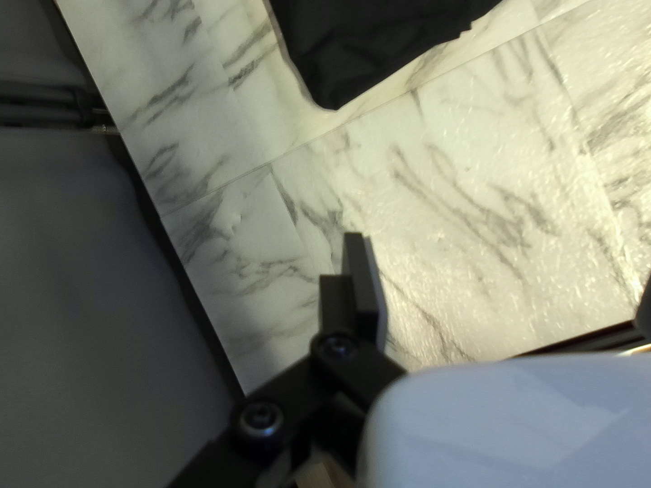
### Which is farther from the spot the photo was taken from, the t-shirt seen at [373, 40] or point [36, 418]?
the t-shirt seen at [373, 40]

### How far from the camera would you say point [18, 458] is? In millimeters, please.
about 351 mm

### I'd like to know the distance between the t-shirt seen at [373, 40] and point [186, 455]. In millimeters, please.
about 462 mm

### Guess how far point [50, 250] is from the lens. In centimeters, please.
about 46.4 cm

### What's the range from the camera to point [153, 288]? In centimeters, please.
about 57.6 cm

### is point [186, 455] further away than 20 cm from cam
yes

